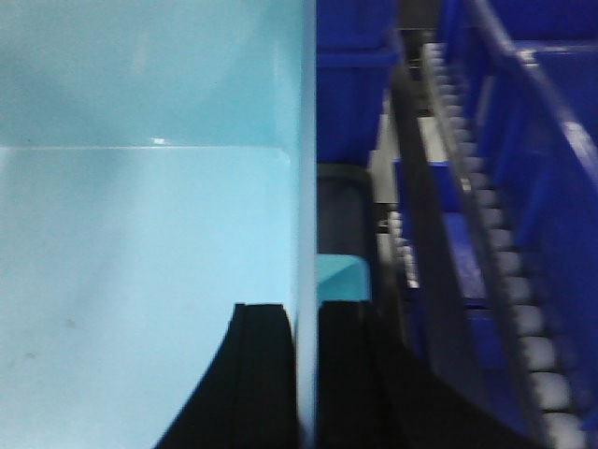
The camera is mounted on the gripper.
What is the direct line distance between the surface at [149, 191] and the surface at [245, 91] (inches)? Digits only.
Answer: 2.6
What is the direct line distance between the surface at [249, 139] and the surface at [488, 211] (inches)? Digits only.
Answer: 17.1
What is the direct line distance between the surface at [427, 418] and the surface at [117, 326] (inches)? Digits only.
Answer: 6.9
